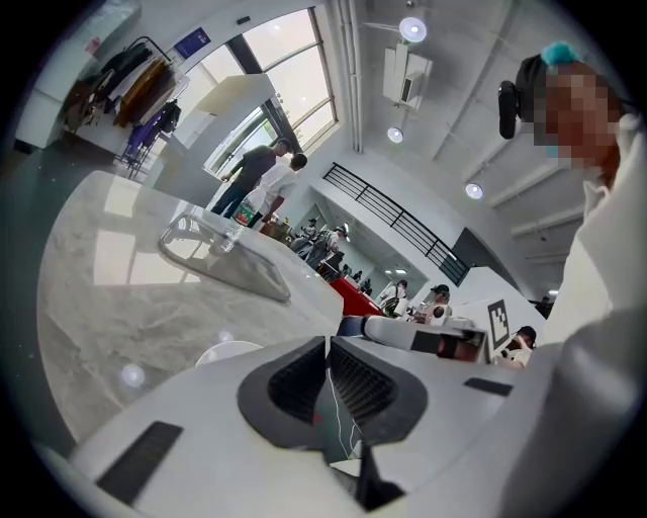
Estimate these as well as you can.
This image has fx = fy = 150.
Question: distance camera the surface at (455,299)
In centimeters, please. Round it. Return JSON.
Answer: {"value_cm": 384}

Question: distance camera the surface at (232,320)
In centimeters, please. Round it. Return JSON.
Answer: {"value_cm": 22}

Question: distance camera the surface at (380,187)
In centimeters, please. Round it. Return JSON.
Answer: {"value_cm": 489}

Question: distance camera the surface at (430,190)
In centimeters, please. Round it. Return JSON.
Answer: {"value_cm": 454}

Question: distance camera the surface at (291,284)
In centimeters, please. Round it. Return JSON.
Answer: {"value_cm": 57}

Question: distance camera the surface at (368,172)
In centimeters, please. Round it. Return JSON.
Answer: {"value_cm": 502}

